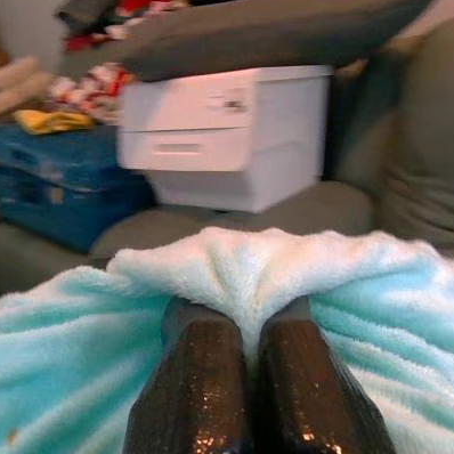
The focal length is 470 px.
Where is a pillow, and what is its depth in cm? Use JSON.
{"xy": [257, 32], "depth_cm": 98.4}
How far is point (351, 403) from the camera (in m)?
0.064
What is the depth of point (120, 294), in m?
0.112
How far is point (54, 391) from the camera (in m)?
0.107
